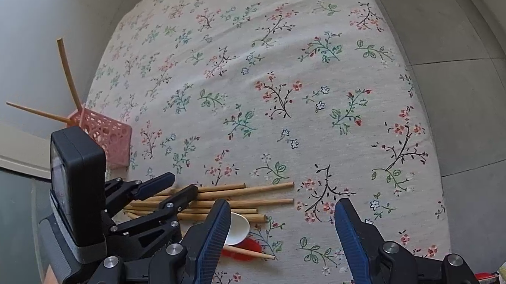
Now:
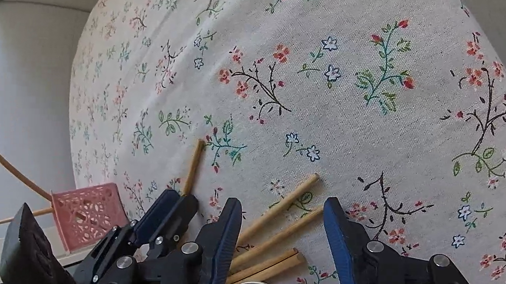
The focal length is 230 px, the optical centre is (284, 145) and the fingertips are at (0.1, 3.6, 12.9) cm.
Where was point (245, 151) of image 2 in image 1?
[255, 132]
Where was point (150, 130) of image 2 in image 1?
[188, 99]
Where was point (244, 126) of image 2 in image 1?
[260, 117]
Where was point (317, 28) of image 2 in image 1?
[322, 79]
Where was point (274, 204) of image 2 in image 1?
[260, 167]
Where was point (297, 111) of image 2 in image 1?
[294, 118]
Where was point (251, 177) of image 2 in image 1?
[252, 148]
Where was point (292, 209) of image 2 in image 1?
[270, 174]
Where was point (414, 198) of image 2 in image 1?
[344, 185]
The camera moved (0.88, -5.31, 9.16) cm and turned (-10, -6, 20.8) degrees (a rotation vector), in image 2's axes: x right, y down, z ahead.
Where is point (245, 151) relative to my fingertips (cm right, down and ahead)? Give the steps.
Match in image 1: (255, 132)
Lens distortion: small
With the camera's turn undone = (255, 132) rotated by (10, 6, -20.8) degrees = (268, 99)
Disparity in y = 99 - 151 = -52 px
Pixels from centre = 99 - 145 = -46 px
Depth = (focal length × move down - pixels from centre × move ahead) / disparity = (230 × (-5.31) - (-46) × 9.16) / (-52) = (-1221.3 - (-421.36)) / (-52) = -799.94 / (-52) = 15.4 cm
Right of the camera = (x - centre x) × depth / focal length = (245 - 284) × 15.4 / 230 = -2.6 cm
Down from the camera = (y - centre y) × depth / focal length = (151 - 145) × 15.4 / 230 = 0.4 cm
From the fingertips = (right, down, depth) - fingertips = (-2.6, 0.4, 15.4) - (0.1, 3.6, 12.9) = (-2.7, -3.2, 2.5) cm
Would closing now pinch that exact spot? no
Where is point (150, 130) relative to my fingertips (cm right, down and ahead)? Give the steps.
Match in image 1: (188, 99)
Lens distortion: too large to triangulate
Estimated depth ≈ 20.0 cm
Right of the camera ≈ -13.3 cm
Down from the camera ≈ -1.5 cm
From the fingertips = (right, down, depth) - fingertips = (-13.3, -1.5, 20.0) - (0.1, 3.6, 12.9) = (-13.4, -5.1, 7.1) cm
Would closing now pinch that exact spot? no
